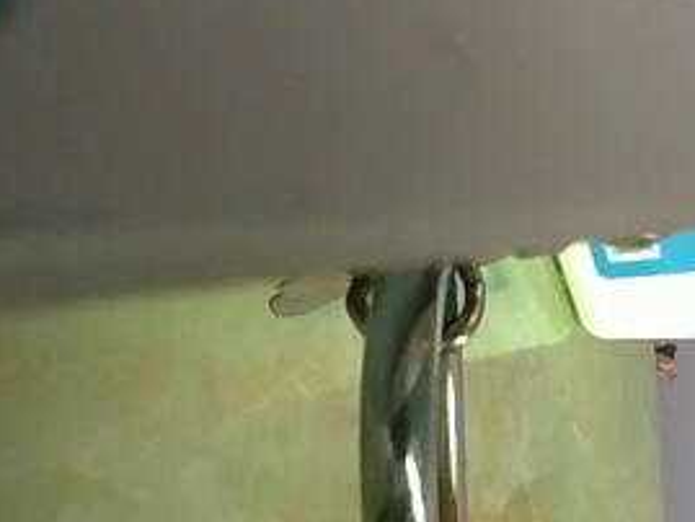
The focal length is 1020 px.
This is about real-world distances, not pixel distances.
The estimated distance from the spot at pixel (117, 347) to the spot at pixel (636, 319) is 30 cm.
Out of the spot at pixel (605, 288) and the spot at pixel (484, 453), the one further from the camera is the spot at pixel (605, 288).
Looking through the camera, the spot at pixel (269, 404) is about 19 cm away.
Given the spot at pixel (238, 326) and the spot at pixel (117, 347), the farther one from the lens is the spot at pixel (238, 326).
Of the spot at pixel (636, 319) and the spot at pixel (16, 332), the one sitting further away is the spot at pixel (636, 319).
